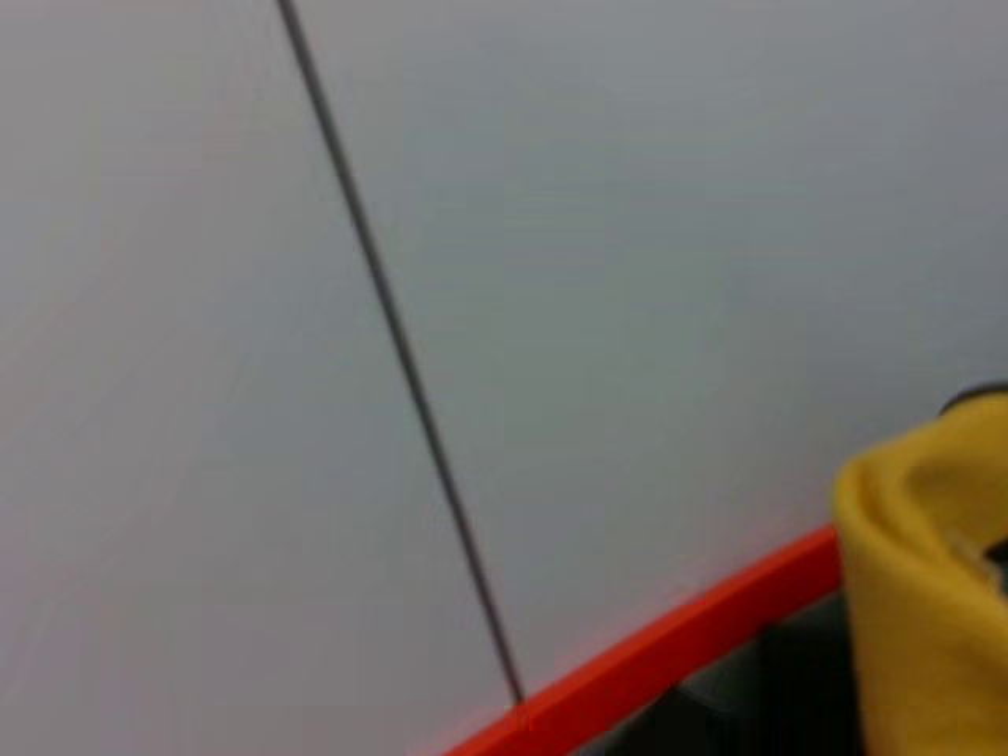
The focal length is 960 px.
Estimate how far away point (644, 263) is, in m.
0.421
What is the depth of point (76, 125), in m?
0.309
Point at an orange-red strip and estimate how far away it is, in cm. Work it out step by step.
Position in the image: (678, 646)
Edges: (633, 633), (667, 688)
Apparent size = √((667 − 633)² + (688 − 633)²) = 65 px
Physical size ≈ 3.1 cm
Depth = focal length × physical size ÷ apparent size = 960 × 3.1 ÷ 65 = 45.8 cm
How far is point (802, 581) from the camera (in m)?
0.495
